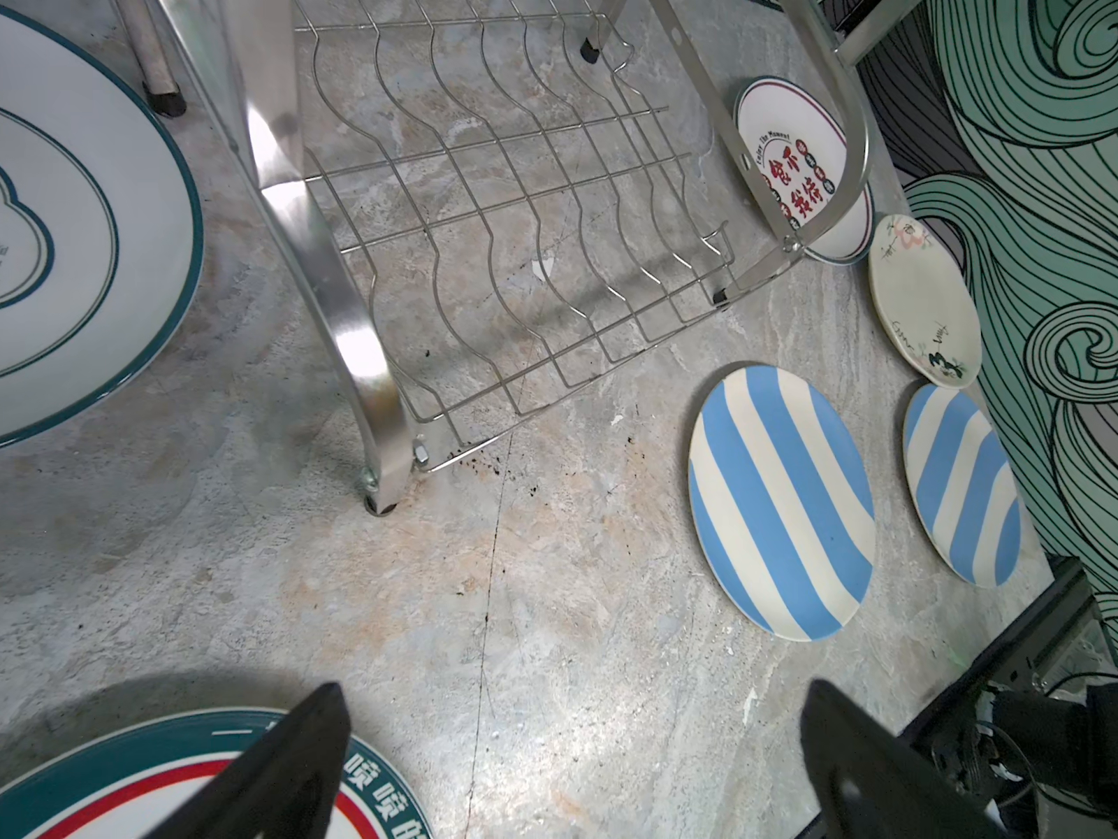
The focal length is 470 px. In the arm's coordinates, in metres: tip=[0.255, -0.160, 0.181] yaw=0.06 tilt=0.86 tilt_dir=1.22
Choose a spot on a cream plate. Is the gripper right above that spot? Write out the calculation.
Cream plate: at (55, 199)
Where the gripper would land: (430, 632)
Error right in the image ~ -0.182 m
Error up in the image ~ 0.180 m
Image right, in the arm's axes = (cos(yaw), sin(yaw)) = (cos(0.06), sin(0.06)) = (0.998, 0.060)
Image up, in the arm's axes = (-sin(yaw), cos(yaw)) = (-0.060, 0.998)
Move = error right * image right + error up * image up = -0.182 * (0.998, 0.060) + 0.180 * (-0.060, 0.998) = (-0.192, 0.169) m
New position = tip + move = (0.255, -0.160) + (-0.192, 0.169) = (0.063, 0.009) m
Length of the move = sqrt((-0.192)**2 + 0.169**2) = 0.256 m
Lined up (within 0.02 m)? 0.256 >= 0.02, so no
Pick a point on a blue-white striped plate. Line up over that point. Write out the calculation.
Blue-white striped plate: at (782, 499)
Where the gripper would land: (430, 632)
Error right in the image ~ 0.270 m
Error up in the image ~ 0.082 m
Image right, in the arm's axes = (cos(yaw), sin(yaw)) = (cos(0.06), sin(0.06)) = (0.998, 0.060)
Image up, in the arm's axes = (-sin(yaw), cos(yaw)) = (-0.060, 0.998)
Move = error right * image right + error up * image up = 0.270 * (0.998, 0.060) + 0.082 * (-0.060, 0.998) = (0.265, 0.098) m
New position = tip + move = (0.255, -0.160) + (0.265, 0.098) = (0.520, -0.062) m
Length of the move = sqrt(0.265**2 + 0.098**2) = 0.283 m
Lined up before the move (within 0.02 m)? 0.283 >= 0.02, so no
